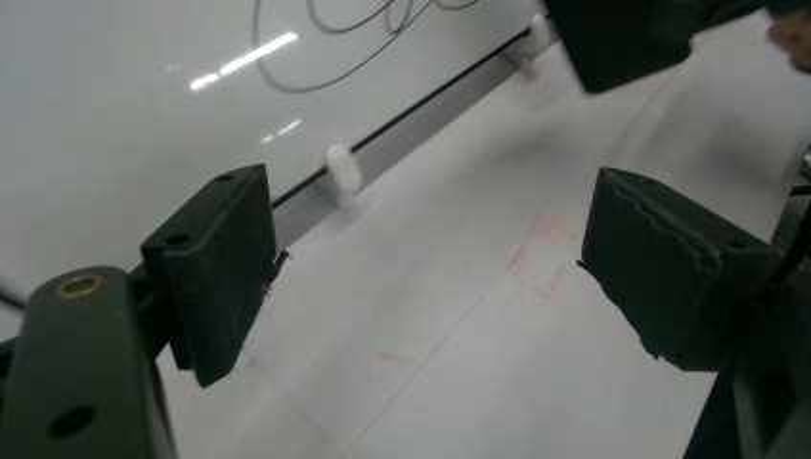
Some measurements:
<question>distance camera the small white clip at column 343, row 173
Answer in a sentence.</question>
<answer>The camera is separated from the small white clip at column 343, row 173 by 7.2 inches.</answer>
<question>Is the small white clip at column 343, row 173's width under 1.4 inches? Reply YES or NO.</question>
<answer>YES</answer>
